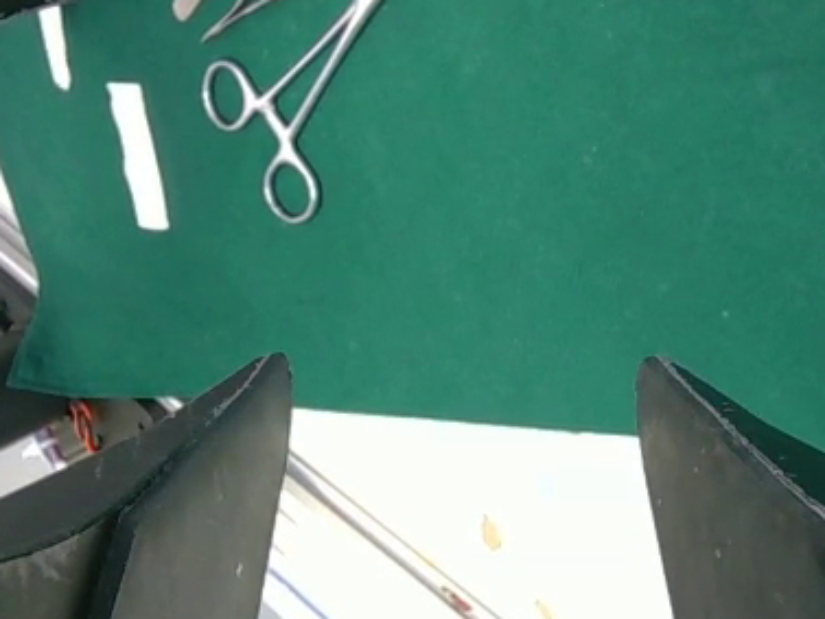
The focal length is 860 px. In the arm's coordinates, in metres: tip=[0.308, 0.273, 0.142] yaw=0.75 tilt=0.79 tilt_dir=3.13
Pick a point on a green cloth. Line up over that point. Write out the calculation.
Green cloth: at (751, 84)
Going straight down, the gripper lands at: (730, 208)
Offset right in the picture ≈ 0.002 m
Offset up in the picture ≈ 0.035 m
Picture right, in the arm's axes = (cos(yaw), sin(yaw)) = (cos(0.75), sin(0.75)) = (0.732, 0.682)
Picture up, in the arm's axes = (-sin(yaw), cos(yaw)) = (-0.682, 0.732)
Move = offset right * picture right + offset up * picture up = 0.002 * (0.732, 0.682) + 0.035 * (-0.682, 0.732) = (-0.022, 0.027) m
New position = tip + move = (0.308, 0.273) + (-0.022, 0.027) = (0.286, 0.300) m
Distance to move = sqrt((-0.022)^2 + 0.027^2) = 0.035 m
Already lined up (within 0.02 m)? 0.035 >= 0.02, so no
